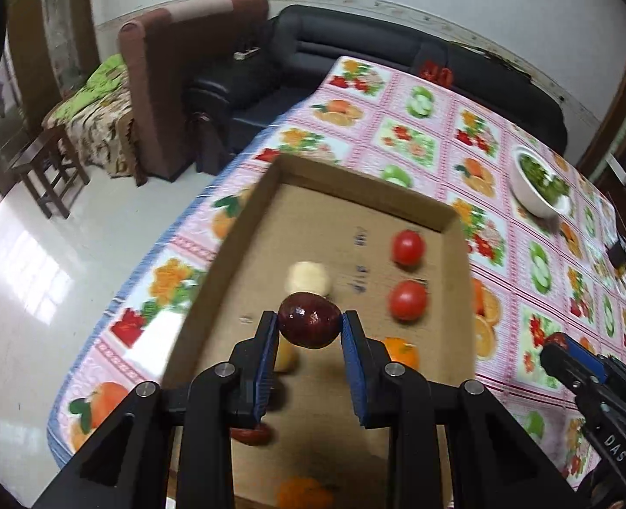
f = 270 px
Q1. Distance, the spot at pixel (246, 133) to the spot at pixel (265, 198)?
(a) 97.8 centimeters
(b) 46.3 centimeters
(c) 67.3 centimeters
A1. a

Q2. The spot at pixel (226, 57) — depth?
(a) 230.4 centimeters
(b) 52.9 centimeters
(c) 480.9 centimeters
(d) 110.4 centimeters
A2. d

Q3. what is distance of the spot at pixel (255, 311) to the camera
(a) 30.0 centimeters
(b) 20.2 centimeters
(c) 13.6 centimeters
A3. b

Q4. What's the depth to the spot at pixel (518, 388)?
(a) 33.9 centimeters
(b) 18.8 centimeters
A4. b

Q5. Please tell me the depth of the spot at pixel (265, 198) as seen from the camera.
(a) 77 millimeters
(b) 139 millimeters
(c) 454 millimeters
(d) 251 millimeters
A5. d

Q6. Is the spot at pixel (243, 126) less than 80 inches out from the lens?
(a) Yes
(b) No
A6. a

